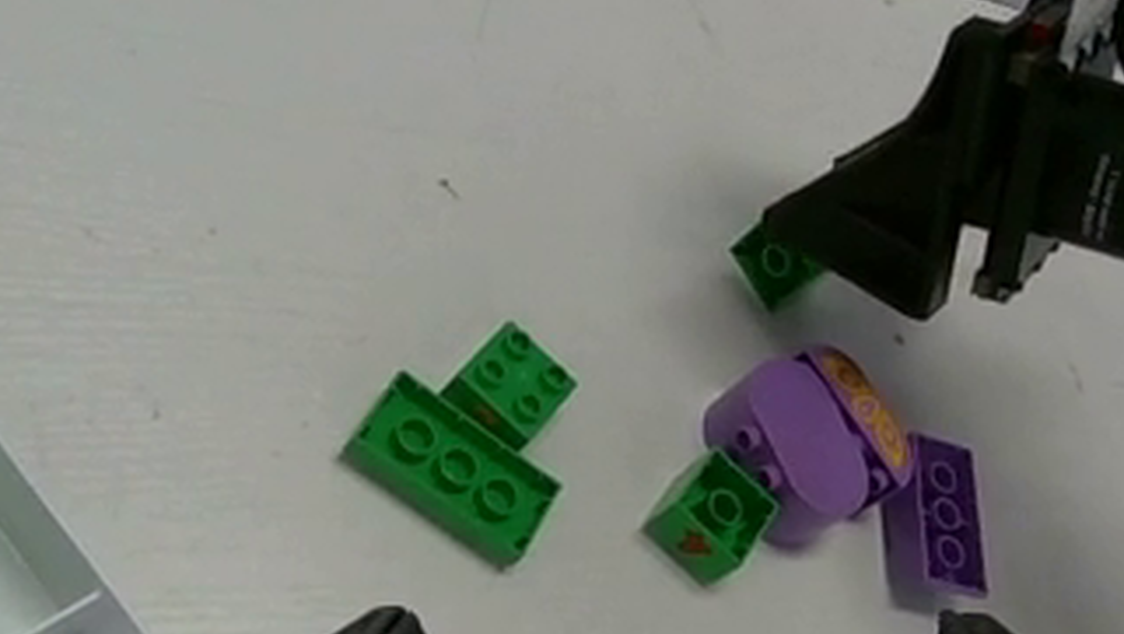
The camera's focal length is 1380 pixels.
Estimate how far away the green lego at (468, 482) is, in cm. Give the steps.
Actual size ~ 6.2 cm
Edges: (373, 414), (535, 530)
Size in pixels = sqrt((535 - 373)**2 + (530 - 414)**2) = 199 px
Distance from the camera = focal length * actual size / size in pixels = 1380 * 6.2 / 199 = 43.0 cm
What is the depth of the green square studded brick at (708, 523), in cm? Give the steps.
Actual size ~ 4.0 cm
Edges: (677, 561), (749, 475)
Size in pixels = sqrt((749 - 677)**2 + (561 - 475)**2) = 112 px
Distance from the camera = focal length * actual size / size in pixels = 1380 * 4.0 / 112 = 49.3 cm
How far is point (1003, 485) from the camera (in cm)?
59.4
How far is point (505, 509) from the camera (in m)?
0.44
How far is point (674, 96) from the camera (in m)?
0.57
